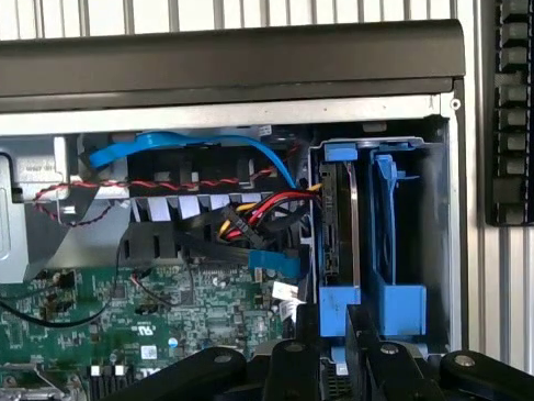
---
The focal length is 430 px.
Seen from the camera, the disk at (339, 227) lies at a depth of 0.226 m.
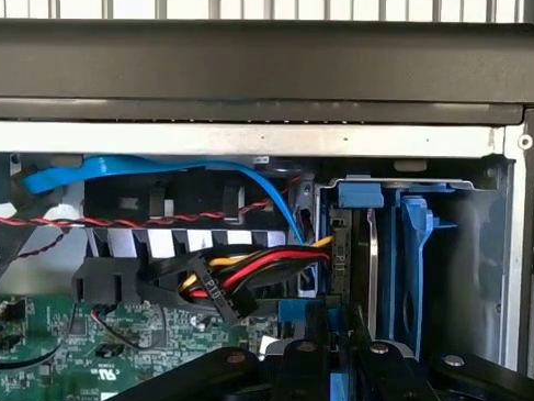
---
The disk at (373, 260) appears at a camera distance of 0.167 m.
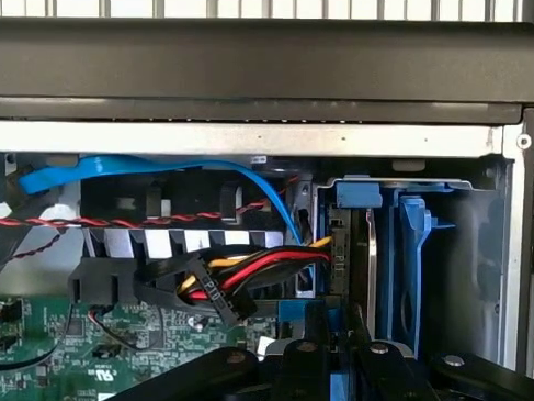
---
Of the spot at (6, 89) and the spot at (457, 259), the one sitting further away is the spot at (457, 259).
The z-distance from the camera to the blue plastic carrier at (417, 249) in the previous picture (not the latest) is 0.183 m.
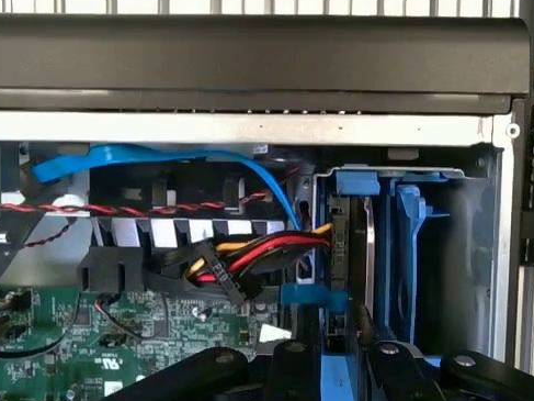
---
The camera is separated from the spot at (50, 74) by 0.160 m.
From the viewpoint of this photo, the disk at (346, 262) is 0.174 m away.
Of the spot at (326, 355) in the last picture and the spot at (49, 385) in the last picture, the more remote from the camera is the spot at (49, 385) in the last picture.
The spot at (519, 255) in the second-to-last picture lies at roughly 0.145 m from the camera.
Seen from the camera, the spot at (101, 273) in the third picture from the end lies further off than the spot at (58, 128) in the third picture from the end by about 0.082 m.
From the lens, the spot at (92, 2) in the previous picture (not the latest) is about 0.329 m away.
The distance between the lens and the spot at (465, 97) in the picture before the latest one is 0.139 m.
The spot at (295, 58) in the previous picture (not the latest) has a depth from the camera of 0.144 m.
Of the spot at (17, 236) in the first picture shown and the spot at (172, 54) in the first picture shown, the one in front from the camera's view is the spot at (172, 54) in the first picture shown.
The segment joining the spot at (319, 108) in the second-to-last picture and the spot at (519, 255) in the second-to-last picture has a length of 0.087 m.
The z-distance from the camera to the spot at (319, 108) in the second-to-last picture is 0.144 m.
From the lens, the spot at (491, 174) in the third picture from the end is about 0.155 m away.
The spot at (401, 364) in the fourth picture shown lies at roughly 0.095 m from the camera.
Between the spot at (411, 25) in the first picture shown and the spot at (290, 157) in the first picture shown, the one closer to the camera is the spot at (411, 25) in the first picture shown.
